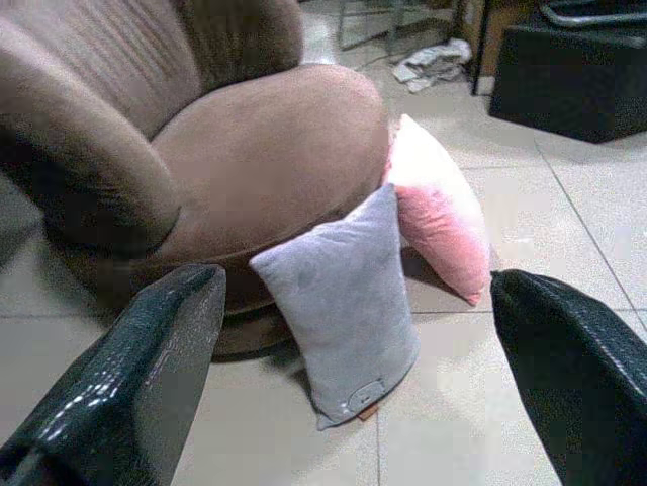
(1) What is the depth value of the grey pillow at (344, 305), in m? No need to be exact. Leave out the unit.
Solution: 0.65
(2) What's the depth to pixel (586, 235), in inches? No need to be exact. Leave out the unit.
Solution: 43
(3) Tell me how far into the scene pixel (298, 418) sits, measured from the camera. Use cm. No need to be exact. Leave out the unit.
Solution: 82
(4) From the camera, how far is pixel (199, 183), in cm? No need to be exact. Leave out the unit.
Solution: 75
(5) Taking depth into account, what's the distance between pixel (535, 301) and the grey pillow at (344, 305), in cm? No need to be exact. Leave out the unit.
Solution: 57
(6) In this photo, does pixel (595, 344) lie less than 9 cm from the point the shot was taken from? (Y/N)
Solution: Y
